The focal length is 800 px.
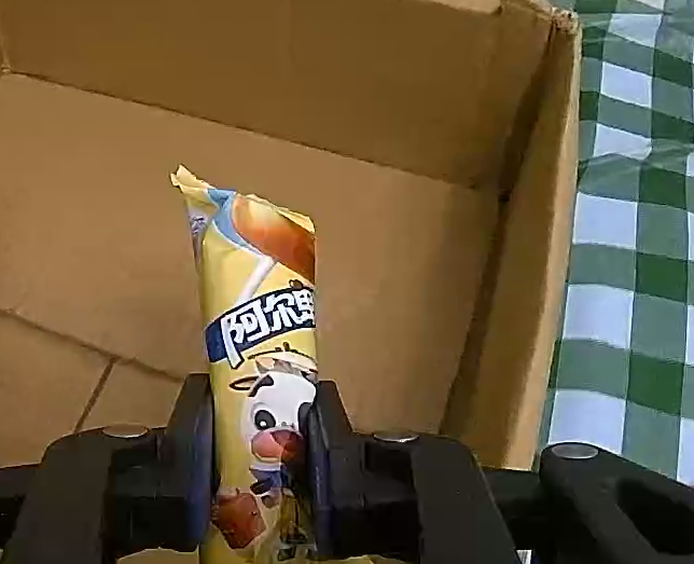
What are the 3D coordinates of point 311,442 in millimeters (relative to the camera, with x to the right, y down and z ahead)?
(-5, 24, 119)

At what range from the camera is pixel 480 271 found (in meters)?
0.331

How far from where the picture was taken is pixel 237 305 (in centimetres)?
14.6

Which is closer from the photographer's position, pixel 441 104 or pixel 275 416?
pixel 275 416

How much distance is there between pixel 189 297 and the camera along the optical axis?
31.9 centimetres

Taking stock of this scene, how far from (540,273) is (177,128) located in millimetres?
219

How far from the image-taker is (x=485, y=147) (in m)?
0.340

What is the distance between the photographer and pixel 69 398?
0.289 meters

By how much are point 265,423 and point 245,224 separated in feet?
0.151

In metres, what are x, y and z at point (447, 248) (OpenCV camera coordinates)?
(0.042, -0.014, 0.339)

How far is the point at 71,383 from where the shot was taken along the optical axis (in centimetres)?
29.3

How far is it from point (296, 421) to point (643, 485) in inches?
2.37

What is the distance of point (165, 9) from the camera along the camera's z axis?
0.335 m

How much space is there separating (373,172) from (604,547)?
0.302 meters

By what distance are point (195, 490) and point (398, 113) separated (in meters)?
0.265

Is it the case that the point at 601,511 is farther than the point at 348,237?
No

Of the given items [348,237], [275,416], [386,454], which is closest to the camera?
[386,454]

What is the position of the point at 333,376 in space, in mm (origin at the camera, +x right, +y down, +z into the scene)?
(-5, 35, 301)

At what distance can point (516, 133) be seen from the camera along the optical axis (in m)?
0.327

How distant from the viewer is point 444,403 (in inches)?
11.57

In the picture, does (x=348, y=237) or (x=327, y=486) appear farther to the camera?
(x=348, y=237)

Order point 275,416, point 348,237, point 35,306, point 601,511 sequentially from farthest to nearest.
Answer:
point 348,237 > point 35,306 > point 275,416 > point 601,511

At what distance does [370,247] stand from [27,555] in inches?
10.90
